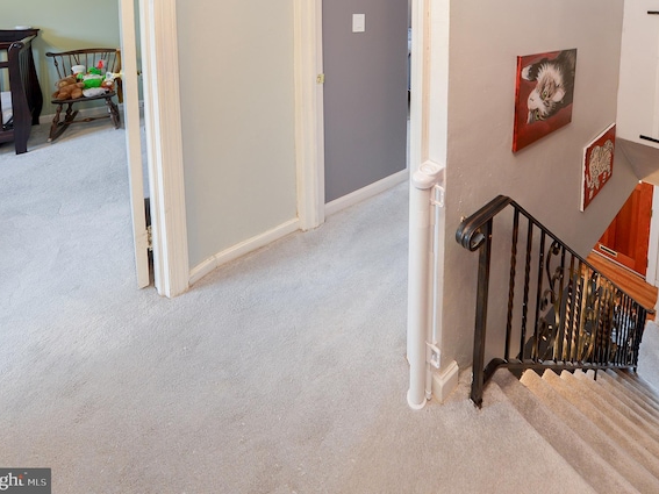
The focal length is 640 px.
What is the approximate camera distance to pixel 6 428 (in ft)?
6.66

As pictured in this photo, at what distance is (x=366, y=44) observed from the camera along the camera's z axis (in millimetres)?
3729

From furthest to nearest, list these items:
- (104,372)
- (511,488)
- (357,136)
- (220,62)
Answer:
(357,136) > (220,62) > (104,372) > (511,488)

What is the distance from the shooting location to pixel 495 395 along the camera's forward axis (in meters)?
2.14

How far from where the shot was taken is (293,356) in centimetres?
241

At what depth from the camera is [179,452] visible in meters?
1.92

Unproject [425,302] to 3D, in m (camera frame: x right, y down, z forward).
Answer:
(0.31, 0.18, 2.04)

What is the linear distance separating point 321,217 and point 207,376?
1.52 meters

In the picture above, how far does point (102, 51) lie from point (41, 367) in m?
4.40

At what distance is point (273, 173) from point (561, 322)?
1.59 m

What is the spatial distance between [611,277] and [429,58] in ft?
18.7

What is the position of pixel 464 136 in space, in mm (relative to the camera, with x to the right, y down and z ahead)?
(413, -338, 1944)

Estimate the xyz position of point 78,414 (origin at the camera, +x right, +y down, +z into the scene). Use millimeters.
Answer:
(-818, 546, 2098)

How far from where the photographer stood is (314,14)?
126 inches

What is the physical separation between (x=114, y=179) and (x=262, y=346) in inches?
92.7

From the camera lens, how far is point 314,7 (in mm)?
3196

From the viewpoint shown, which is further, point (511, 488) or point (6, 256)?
point (6, 256)

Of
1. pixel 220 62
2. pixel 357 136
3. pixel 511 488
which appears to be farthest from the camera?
pixel 357 136

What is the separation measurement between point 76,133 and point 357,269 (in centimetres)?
353

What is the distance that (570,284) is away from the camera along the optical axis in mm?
2843

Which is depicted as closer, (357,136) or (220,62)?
(220,62)

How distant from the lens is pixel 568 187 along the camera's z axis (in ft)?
9.68

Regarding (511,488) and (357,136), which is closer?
(511,488)
